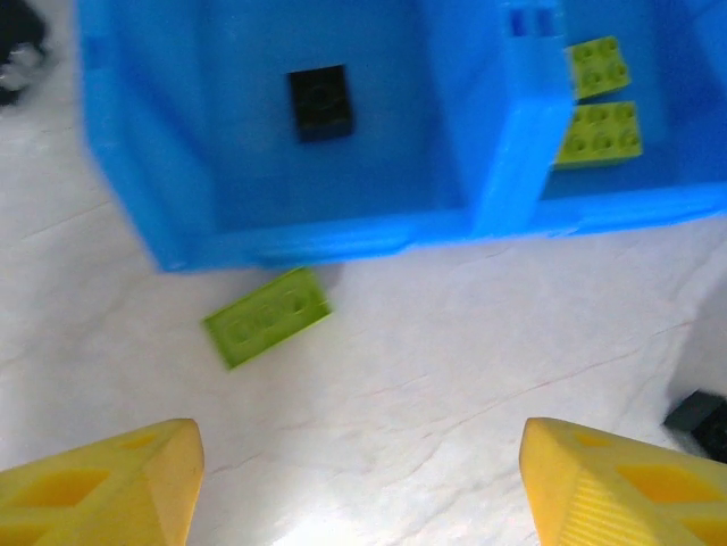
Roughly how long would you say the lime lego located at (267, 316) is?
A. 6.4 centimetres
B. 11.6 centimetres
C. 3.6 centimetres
A. 6.4 centimetres
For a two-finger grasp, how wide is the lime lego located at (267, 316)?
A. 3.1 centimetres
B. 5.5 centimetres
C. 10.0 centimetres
A. 3.1 centimetres
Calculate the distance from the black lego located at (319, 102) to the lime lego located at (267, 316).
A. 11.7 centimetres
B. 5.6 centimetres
A. 11.7 centimetres
